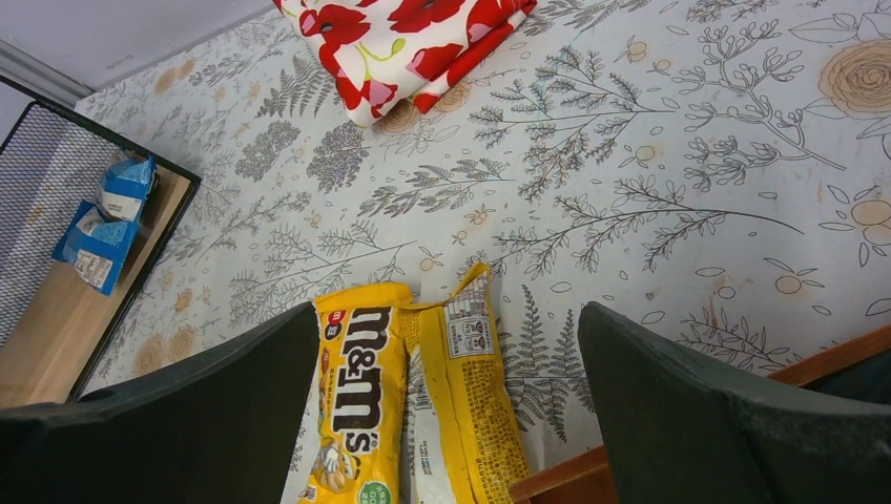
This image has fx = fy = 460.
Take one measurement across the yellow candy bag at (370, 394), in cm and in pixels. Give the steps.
Real size ~ 4.7 cm
Endpoints: (319, 391), (404, 397)
Apparent size = sqrt((404 - 319)**2 + (397 - 391)**2) = 85 px
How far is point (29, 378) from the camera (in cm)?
41.8
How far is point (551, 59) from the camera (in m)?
0.283
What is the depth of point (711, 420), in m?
0.073
